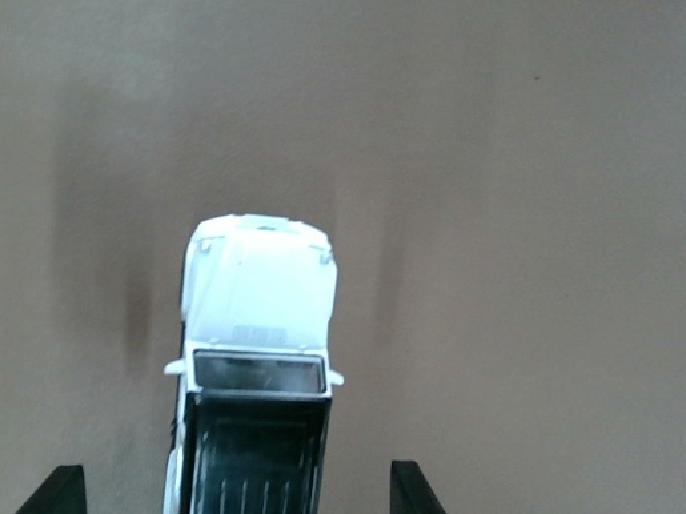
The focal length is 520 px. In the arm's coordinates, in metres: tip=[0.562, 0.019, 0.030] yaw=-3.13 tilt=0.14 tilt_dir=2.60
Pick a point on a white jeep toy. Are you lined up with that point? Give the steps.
White jeep toy: pixel (257, 408)
Where the gripper would land: (240, 473)
Gap right in the picture ≈ 0.005 m
Gap up in the picture ≈ 0.027 m
Picture right, in the arm's axes = (cos(yaw), sin(yaw)) = (cos(-3.13), sin(-3.13)) = (-1.000, -0.012)
Picture up, in the arm's axes = (-sin(yaw), cos(yaw)) = (0.012, -1.000)
Move = gap right × picture right + gap up × picture up = 0.005 × (-1.000, -0.012) + 0.027 × (0.012, -1.000) = (-0.005, -0.027) m
New position = tip + move = (0.562, 0.019) + (-0.005, -0.027) = (0.557, -0.008) m
Distance to move = √((-0.005)² + (-0.027)²) = 0.027 m
Lined up (within 0.02 m)? 0.027 ≥ 0.02, so no
